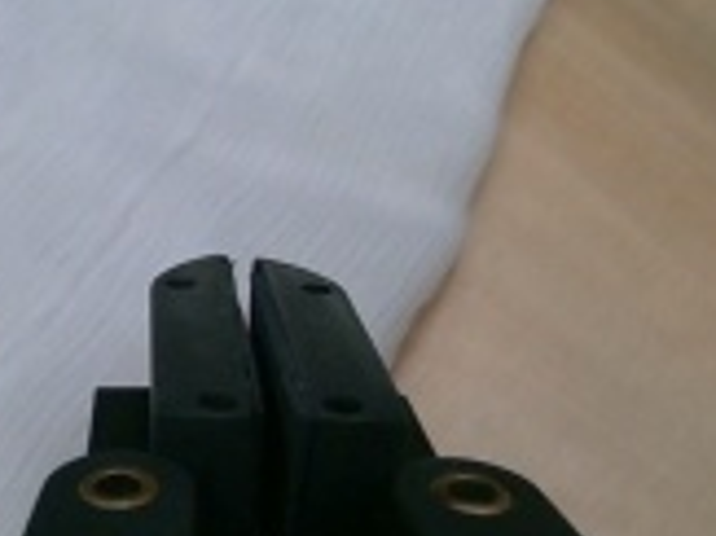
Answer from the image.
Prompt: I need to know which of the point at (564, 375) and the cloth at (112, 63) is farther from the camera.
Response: The cloth at (112, 63).

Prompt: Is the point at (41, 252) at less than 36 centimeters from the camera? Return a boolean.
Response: True

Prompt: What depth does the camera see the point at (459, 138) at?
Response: 16.9 centimeters.

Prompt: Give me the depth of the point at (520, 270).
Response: 15.5 centimeters.

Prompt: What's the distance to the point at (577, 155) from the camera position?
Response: 17.0 centimeters.

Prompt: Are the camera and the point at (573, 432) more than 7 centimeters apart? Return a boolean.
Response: True

